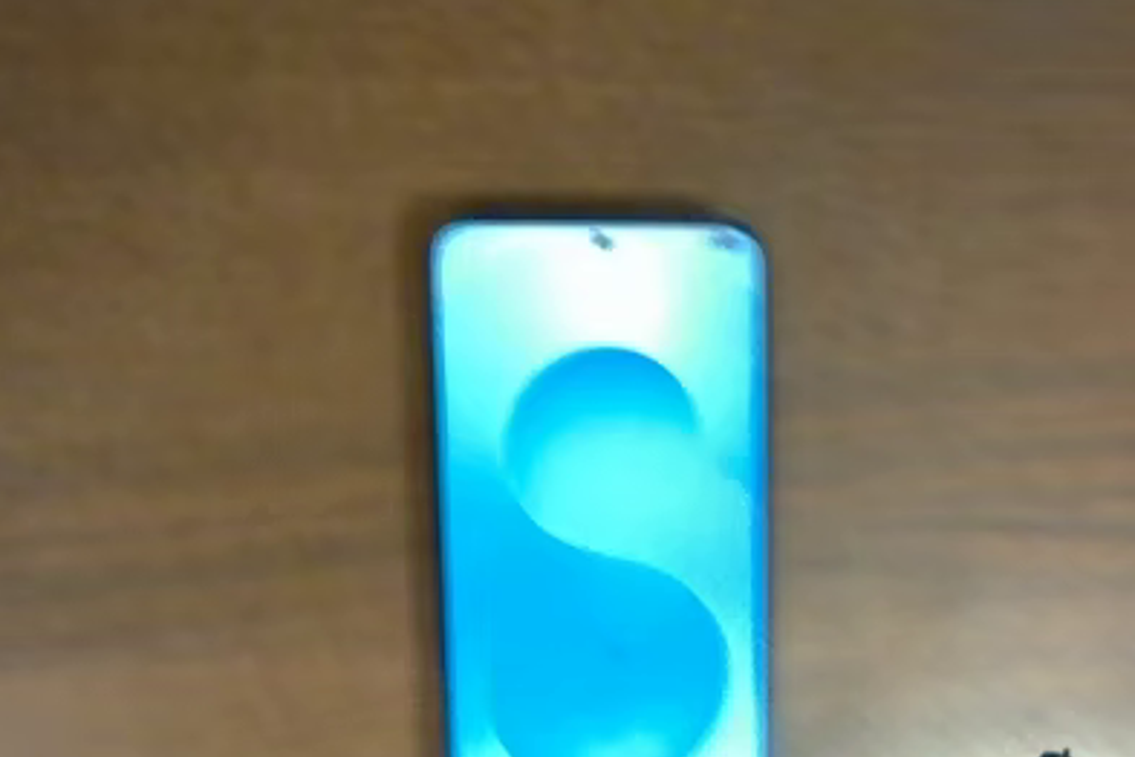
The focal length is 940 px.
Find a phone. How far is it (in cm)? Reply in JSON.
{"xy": [599, 342], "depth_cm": 20.9}
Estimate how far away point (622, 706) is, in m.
0.216
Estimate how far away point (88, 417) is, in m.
0.197
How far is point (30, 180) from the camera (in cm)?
19.1
